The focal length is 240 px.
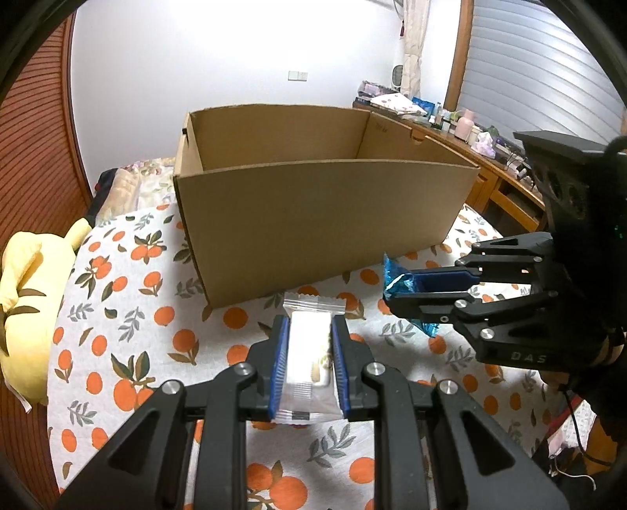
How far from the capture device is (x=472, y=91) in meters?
1.221

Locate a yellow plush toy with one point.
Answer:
(24, 298)

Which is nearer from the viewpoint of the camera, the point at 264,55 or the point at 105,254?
the point at 105,254

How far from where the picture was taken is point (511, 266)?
12.7 cm

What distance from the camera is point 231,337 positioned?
17.8 centimetres

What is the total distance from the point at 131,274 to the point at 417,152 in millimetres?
395

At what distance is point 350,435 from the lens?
0.433 feet

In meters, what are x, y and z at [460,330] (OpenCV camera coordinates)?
(0.082, 0.038, 0.111)

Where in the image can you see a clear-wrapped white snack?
(308, 353)

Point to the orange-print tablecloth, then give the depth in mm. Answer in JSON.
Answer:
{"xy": [129, 314], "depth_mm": 172}

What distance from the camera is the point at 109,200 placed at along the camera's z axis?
584 mm

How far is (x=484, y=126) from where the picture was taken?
1.262m

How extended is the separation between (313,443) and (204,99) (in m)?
2.053

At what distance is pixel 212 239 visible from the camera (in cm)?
14.3

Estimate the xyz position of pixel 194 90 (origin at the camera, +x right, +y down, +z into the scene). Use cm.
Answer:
(-88.8, -128.7, 132.9)

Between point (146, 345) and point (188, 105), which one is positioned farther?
point (188, 105)

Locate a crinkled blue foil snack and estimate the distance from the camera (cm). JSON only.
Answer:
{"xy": [396, 281], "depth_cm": 15.4}

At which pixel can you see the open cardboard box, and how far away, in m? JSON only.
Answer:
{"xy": [314, 220], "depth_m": 0.169}

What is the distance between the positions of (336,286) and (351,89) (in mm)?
2299

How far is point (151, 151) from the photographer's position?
1.488 m

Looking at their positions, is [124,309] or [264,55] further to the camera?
[264,55]

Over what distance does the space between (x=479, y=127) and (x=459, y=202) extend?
1627 mm
